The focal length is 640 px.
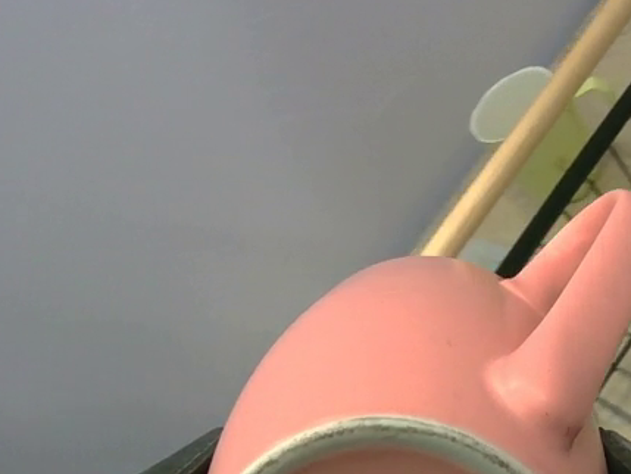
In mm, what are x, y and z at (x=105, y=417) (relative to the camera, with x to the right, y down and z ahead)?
(-202, 177, 654)

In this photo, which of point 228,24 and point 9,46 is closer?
point 9,46

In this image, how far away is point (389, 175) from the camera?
2.276 feet

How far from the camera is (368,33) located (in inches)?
25.20

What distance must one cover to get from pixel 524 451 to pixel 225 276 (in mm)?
588

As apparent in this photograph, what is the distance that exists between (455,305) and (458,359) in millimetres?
15

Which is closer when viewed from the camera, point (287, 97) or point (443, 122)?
point (287, 97)

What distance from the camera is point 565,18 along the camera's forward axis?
0.720 metres

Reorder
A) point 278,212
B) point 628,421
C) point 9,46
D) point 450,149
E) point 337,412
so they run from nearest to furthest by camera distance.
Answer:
point 337,412 < point 628,421 < point 9,46 < point 278,212 < point 450,149

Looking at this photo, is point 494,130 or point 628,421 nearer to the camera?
point 628,421

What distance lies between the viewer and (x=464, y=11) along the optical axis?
2.202ft

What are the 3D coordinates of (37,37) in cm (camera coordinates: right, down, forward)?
(-20.9, -15.2, 54.3)

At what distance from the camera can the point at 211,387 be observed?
2.259ft

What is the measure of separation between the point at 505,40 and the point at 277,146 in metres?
0.285

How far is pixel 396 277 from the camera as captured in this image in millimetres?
119

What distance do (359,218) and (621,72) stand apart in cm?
31.1

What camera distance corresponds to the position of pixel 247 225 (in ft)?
2.136

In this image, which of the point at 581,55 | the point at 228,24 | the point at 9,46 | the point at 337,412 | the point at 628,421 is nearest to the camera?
the point at 337,412

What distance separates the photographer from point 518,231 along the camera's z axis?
60.0 centimetres

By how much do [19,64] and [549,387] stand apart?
1.790 feet

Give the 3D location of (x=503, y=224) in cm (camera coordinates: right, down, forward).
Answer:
(18.9, -1.3, 62.3)

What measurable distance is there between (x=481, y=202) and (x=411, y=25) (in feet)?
1.138

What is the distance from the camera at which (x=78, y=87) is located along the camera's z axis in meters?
0.563
